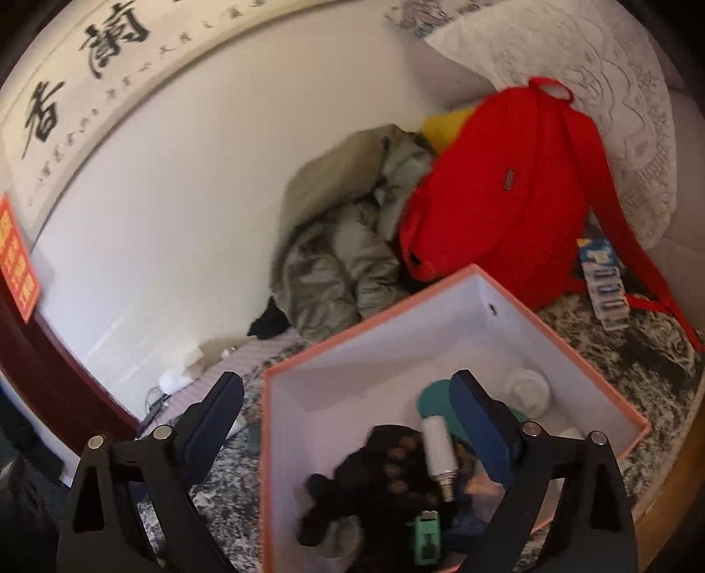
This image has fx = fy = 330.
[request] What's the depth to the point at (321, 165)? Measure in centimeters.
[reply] 60.2 cm
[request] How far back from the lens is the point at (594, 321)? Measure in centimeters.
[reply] 38.9 cm
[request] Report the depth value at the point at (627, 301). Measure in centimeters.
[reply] 36.5 cm
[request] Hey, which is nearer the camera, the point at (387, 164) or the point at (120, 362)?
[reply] the point at (387, 164)
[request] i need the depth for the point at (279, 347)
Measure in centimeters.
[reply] 73.3 cm
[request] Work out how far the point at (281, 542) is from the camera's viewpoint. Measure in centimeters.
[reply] 23.0 cm
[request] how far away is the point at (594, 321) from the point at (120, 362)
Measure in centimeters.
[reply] 120.3 cm
